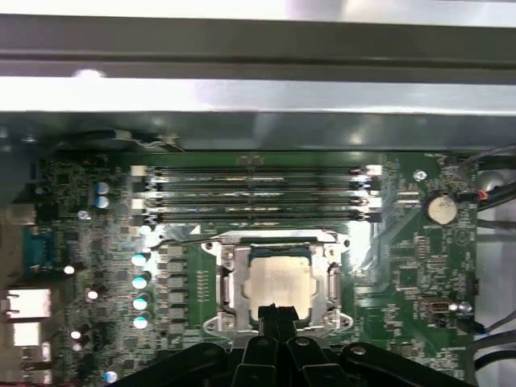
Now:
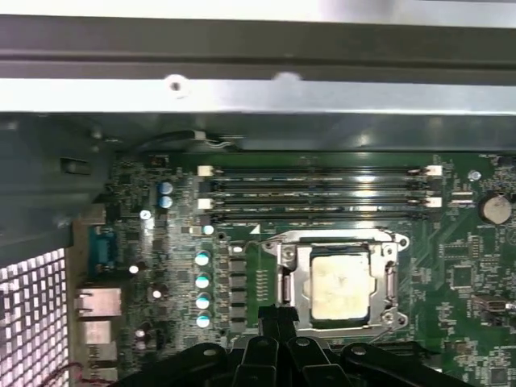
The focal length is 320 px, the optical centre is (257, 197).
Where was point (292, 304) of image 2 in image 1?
[231, 305]
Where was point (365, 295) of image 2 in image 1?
[307, 296]
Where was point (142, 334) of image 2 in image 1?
[78, 335]
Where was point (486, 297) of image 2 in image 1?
[433, 298]
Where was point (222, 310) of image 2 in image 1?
[162, 311]
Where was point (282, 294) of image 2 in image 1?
[221, 295]
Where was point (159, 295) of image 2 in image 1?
[96, 296]
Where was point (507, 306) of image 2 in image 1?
[452, 308]
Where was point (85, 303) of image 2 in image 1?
[13, 304]
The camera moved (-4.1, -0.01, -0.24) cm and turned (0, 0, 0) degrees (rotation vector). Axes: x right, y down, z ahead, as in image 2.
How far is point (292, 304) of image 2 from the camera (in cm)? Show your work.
Same point in image 1: (231, 305)
Lens distortion: small
With the camera's turn undone = (231, 305) rotated by (0, 0, 0) degrees = (231, 305)
Parallax in x = 231 - 292 = -61 px
Pixels from centre = 231 - 257 = -26 px
Depth = (focal length * move right - pixels from centre * move ahead) / parallax = (320 * (-4.1) - (-26) * (-0.24)) / (-61) = (-1312 - 6.24) / (-61) = -1318.24 / (-61) = 21.6 cm
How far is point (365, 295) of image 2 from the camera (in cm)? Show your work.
Same point in image 1: (307, 296)
Lens distortion: small
With the camera's turn undone = (307, 296) rotated by (0, 0, 0) degrees = (307, 296)
Parallax in x = 307 - 365 = -58 px
Pixels from centre = 307 - 257 = 50 px
Depth = (focal length * move right - pixels from centre * move ahead) / parallax = (320 * (-4.1) - 50 * (-0.24)) / (-58) = (-1312 - (-12)) / (-58) = -1300 / (-58) = 22.4 cm
